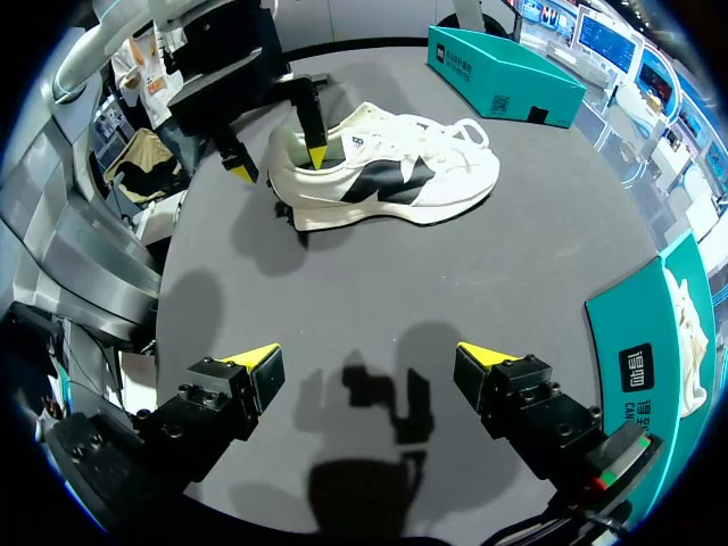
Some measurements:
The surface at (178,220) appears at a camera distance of 339 mm.
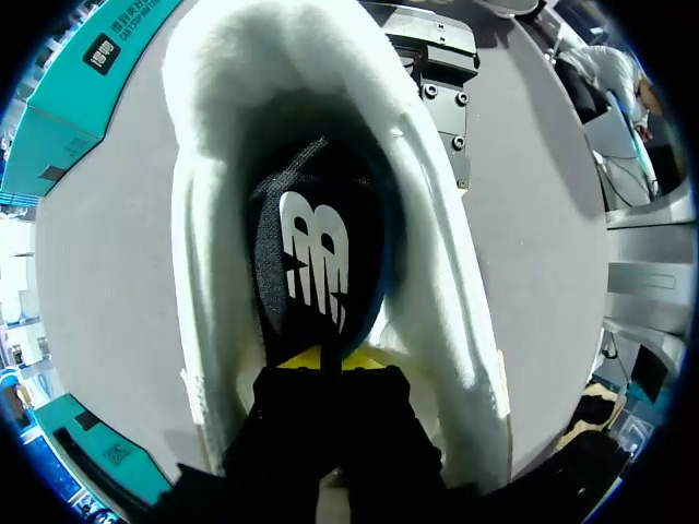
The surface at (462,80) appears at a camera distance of 65 mm.
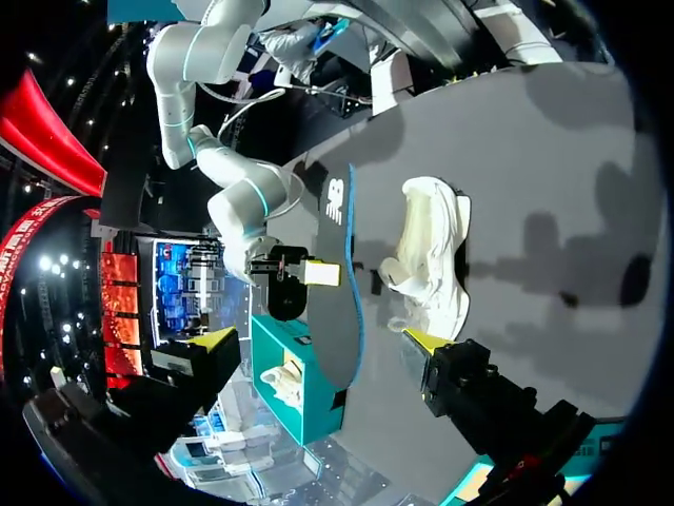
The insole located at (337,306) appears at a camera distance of 230 mm.
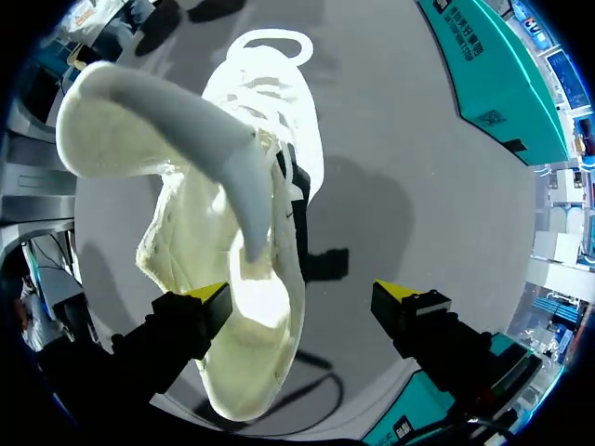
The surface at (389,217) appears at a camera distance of 190 mm.
